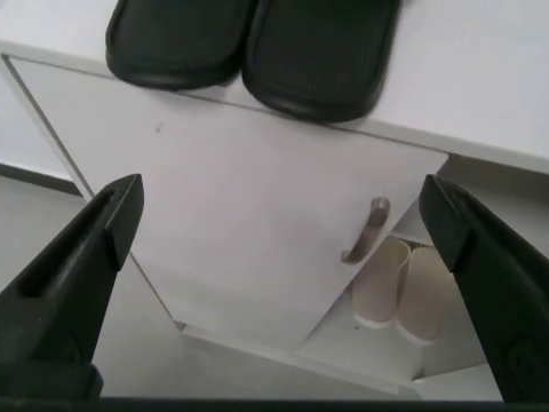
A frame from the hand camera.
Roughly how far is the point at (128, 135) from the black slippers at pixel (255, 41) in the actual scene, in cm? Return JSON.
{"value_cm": 12}
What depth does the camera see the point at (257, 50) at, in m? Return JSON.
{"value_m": 0.22}
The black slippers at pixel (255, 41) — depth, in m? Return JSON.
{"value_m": 0.22}
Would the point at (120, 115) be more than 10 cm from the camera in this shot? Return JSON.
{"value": true}
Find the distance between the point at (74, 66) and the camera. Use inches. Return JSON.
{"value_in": 9}
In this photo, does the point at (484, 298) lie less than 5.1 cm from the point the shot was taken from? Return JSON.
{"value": false}
